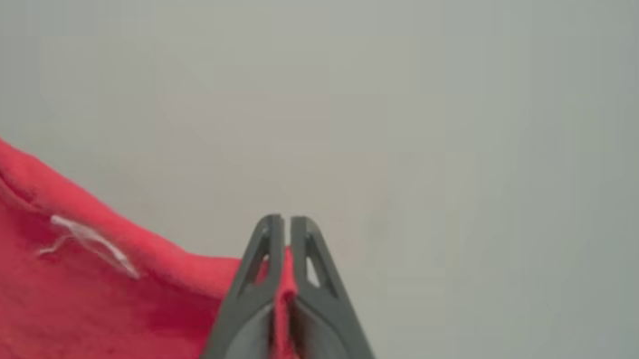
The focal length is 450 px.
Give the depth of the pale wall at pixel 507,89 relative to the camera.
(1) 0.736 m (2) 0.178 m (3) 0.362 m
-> 3
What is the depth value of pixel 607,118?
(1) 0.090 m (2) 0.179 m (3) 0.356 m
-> 3
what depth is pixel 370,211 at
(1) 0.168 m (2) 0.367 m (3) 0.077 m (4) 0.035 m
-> 2
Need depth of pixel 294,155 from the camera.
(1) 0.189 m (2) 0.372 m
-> 2
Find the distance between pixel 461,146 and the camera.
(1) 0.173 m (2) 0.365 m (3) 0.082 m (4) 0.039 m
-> 2
